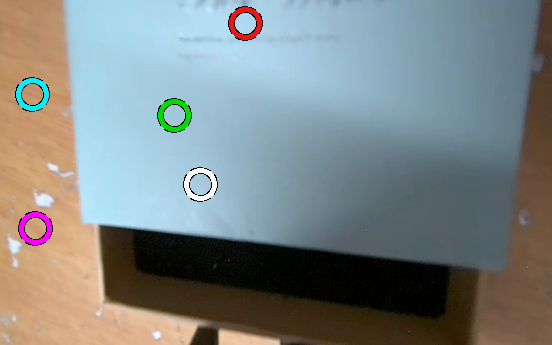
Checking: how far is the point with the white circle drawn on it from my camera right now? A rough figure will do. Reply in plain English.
The point with the white circle drawn on it lies at roughly 3 inches from the camera.
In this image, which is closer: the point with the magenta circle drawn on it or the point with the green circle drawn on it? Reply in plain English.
Comparing the point with the magenta circle drawn on it with the point with the green circle drawn on it, the nearer to the camera is the point with the green circle drawn on it.
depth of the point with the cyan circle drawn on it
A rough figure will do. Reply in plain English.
The point with the cyan circle drawn on it has a depth from the camera of 4 inches.
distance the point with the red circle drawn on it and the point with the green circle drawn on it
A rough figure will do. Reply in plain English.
The vector from the point with the red circle drawn on it to the point with the green circle drawn on it has a length of 1 inch.
